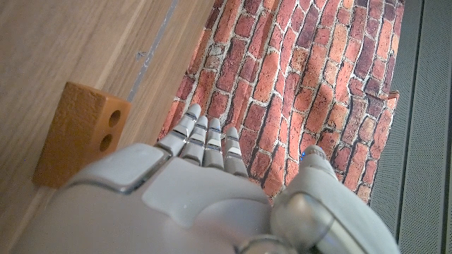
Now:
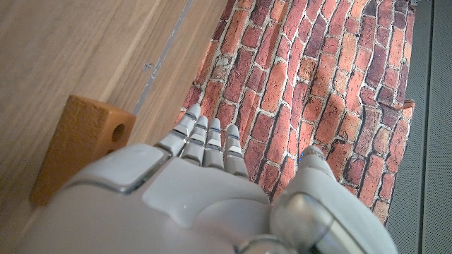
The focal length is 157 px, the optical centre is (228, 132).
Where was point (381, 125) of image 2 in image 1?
[366, 115]
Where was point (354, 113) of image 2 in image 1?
[342, 104]
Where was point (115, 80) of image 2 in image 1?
[109, 67]
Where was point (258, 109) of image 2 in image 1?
[250, 99]
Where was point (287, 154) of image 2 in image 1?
[278, 143]
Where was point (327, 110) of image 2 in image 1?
[317, 100]
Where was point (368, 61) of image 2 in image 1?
[357, 53]
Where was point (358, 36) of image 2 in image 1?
[349, 27]
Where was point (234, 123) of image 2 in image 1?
[228, 114]
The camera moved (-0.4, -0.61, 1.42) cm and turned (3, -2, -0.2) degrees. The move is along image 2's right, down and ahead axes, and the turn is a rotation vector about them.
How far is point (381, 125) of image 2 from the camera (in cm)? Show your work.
Same point in image 1: (366, 115)
Lens distortion: small
Without the rotation = (366, 115) rotated by (-3, 2, 0.2) degrees = (375, 123)
Shift in x = 375 − 381 = -6 px, too small to triangulate
Depth ≈ 58.1 cm
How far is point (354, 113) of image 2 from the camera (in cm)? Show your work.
Same point in image 1: (342, 104)
Lens distortion: small
Without the rotation = (342, 104) rotated by (-3, 2, 0.2) degrees = (350, 112)
Shift in x = 350 − 354 = -4 px, too small to triangulate
Depth ≈ 58.1 cm
